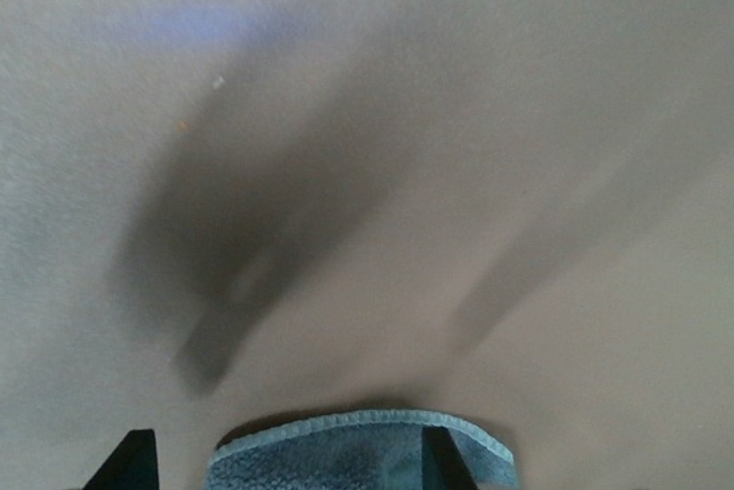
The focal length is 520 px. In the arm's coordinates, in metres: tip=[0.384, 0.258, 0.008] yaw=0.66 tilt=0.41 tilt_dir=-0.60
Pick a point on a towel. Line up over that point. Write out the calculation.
Towel: at (331, 482)
Going straight down, the gripper lands at: (286, 404)
Offset right in the picture ~ 0.013 m
Offset up in the picture ~ -0.023 m
Picture right, in the arm's axes = (cos(yaw), sin(yaw)) = (cos(0.66), sin(0.66)) = (0.790, 0.613)
Picture up, in the arm's axes = (-sin(yaw), cos(yaw)) = (-0.613, 0.790)
Move = offset right * picture right + offset up * picture up = 0.013 * (0.790, 0.613) + (-0.023) * (-0.613, 0.790) = (0.024, -0.010) m
New position = tip + move = (0.384, 0.258) + (0.024, -0.010) = (0.408, 0.248) m
Distance to move = sqrt(0.024**2 + (-0.010)**2) = 0.026 m
Lined up already (within 0.02 m)? 0.026 >= 0.02, so no
